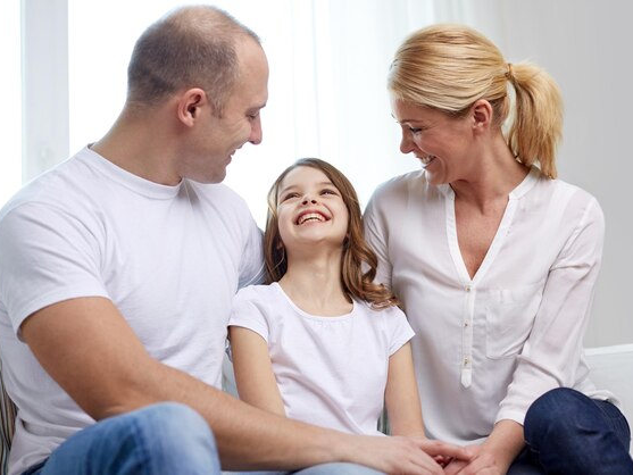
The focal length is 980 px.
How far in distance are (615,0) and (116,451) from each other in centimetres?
265

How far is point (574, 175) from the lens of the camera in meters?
3.19

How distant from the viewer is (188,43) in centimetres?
166

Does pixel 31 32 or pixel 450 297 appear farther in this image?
pixel 31 32

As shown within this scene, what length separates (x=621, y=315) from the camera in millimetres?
3218

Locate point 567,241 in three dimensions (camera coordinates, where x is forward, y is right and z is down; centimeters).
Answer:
(189, 49, 1)

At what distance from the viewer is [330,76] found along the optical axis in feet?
9.77

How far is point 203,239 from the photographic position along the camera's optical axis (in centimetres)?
173

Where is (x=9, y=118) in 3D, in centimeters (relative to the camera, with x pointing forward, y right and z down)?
(270, -84, -33)

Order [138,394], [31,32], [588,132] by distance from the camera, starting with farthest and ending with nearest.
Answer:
[588,132], [31,32], [138,394]

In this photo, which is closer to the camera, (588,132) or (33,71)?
(33,71)

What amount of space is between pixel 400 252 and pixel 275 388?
1.36 ft

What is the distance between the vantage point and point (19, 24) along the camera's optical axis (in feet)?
8.89

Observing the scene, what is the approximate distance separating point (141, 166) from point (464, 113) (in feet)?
2.07

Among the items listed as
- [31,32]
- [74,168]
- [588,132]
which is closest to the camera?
[74,168]

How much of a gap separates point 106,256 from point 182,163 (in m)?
0.23

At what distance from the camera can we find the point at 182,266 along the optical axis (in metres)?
1.66

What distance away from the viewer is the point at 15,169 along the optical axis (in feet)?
8.83

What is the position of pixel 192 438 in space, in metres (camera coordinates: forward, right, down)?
(1.14, -0.14, 0.23)

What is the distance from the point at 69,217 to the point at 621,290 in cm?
221

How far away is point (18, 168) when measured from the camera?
2.70m

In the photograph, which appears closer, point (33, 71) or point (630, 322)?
point (33, 71)

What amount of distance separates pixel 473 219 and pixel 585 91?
1.45 m
